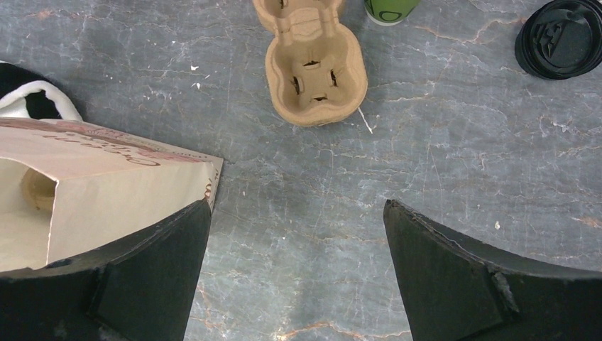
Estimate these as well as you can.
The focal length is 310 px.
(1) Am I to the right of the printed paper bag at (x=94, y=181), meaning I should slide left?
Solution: yes
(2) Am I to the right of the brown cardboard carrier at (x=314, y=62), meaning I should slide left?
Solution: no
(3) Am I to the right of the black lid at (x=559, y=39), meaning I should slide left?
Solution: no
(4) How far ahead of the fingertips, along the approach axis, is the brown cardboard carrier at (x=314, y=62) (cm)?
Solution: 25.5 centimeters or so.
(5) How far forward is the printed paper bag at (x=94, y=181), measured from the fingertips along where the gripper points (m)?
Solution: It's 0.018 meters.
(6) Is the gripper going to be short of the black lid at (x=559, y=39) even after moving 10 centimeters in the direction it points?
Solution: yes
